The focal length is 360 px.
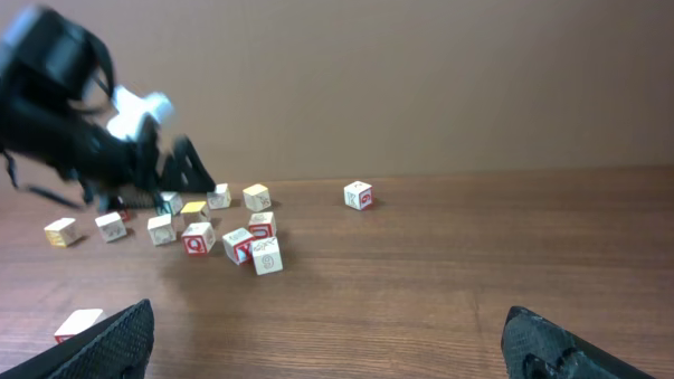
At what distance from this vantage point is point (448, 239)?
0.446 meters

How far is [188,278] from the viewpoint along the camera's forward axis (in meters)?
0.422

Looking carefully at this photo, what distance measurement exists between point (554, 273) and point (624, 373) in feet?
1.192

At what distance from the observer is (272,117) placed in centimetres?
61.4

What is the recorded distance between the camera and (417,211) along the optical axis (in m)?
0.514

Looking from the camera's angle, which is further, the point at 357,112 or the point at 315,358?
the point at 357,112

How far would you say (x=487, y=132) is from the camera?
0.584 meters

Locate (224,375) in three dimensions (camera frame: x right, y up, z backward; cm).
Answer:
(-9.5, -15.6, -30.0)

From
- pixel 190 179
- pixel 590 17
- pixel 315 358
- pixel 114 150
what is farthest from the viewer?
pixel 590 17

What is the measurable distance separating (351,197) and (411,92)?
0.193 metres

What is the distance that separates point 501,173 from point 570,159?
109mm

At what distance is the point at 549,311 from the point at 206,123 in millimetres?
566

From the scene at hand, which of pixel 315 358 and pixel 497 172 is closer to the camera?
pixel 315 358

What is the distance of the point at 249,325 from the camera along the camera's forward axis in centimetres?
34.8

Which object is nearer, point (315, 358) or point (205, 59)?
point (315, 358)

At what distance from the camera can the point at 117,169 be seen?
349 mm

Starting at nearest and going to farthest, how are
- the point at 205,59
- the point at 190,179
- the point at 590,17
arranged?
the point at 190,179, the point at 590,17, the point at 205,59

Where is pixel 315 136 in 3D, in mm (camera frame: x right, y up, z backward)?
(-37, 89, -620)

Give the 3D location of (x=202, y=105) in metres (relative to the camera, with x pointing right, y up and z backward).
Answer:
(-0.231, 0.144, -0.617)

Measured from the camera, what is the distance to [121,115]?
38.0 cm

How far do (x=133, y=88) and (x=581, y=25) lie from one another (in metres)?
0.701

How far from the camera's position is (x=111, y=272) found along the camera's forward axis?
0.448 m

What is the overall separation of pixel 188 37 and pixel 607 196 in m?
0.661
